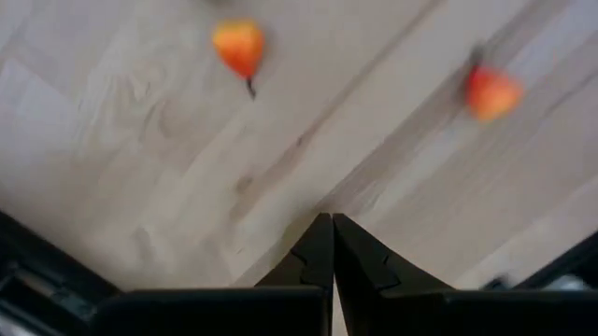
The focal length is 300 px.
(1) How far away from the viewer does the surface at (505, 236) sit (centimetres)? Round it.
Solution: Maybe 26 cm.
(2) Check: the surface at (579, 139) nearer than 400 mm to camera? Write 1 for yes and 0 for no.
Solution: 1
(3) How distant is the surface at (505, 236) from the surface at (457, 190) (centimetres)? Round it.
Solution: I get 7 cm.
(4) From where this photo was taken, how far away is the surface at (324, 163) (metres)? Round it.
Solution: Estimated at 0.24 m.
